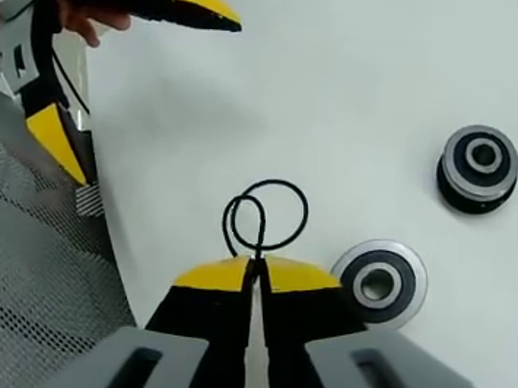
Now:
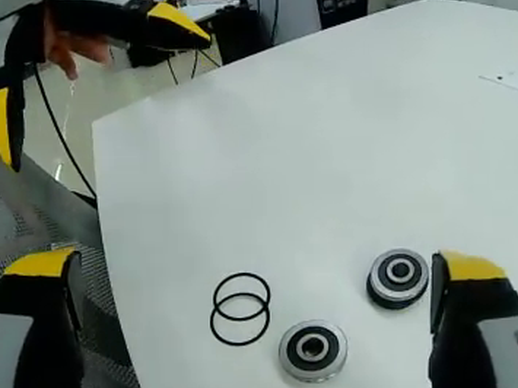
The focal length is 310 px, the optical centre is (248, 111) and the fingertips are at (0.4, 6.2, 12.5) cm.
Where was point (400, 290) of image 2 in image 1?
[486, 185]
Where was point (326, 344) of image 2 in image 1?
[397, 279]
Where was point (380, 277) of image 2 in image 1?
[457, 166]
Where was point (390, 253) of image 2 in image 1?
[464, 131]
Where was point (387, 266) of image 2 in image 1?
[464, 149]
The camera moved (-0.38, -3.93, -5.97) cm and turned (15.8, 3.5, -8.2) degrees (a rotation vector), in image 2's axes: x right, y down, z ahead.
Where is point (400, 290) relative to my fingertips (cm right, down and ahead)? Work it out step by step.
Same point in image 1: (486, 185)
Lens distortion: too large to triangulate
Depth ≈ 15.7 cm
Right of the camera ≈ 9.7 cm
Down from the camera ≈ 11.5 cm
From the fingertips = (right, down, depth) − fingertips = (9.7, 11.5, 15.7) − (0.4, 6.2, 12.5) = (9.3, 5.3, 3.2) cm
Would closing now pinch that exact spot? no
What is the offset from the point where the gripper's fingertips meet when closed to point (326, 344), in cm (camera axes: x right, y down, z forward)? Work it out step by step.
Same point in image 1: (397, 279)
Lens distortion: too large to triangulate
Depth ≈ 13.8 cm
Right of the camera ≈ 4.5 cm
Down from the camera ≈ 13.6 cm
From the fingertips = (right, down, depth) − fingertips = (4.5, 13.6, 13.8) − (0.4, 6.2, 12.5) = (4.1, 7.4, 1.3) cm
Would closing now pinch that exact spot? no
